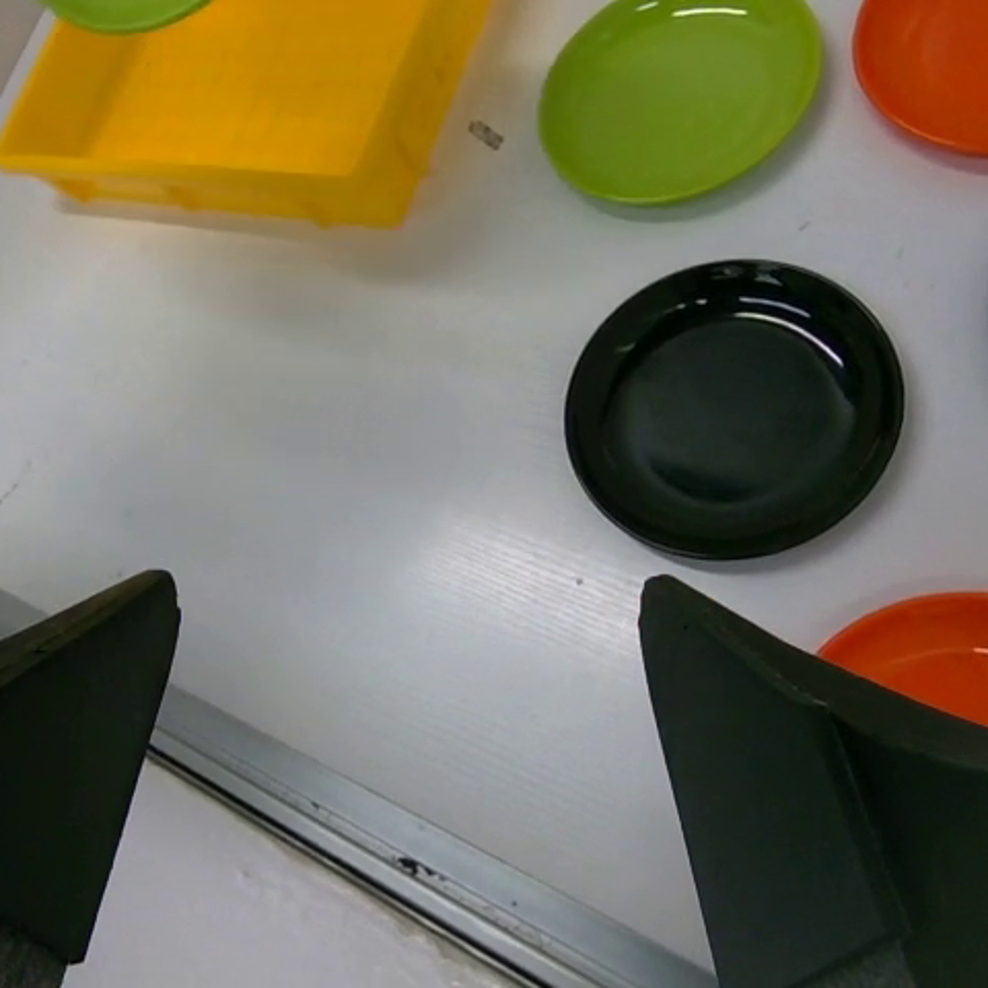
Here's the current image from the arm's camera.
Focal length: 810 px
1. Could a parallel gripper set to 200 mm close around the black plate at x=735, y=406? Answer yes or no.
Yes
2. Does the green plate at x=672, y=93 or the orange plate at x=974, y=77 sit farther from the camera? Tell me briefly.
Looks like the green plate.
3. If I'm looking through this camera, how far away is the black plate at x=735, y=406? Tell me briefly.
Somewhere near 388 mm.
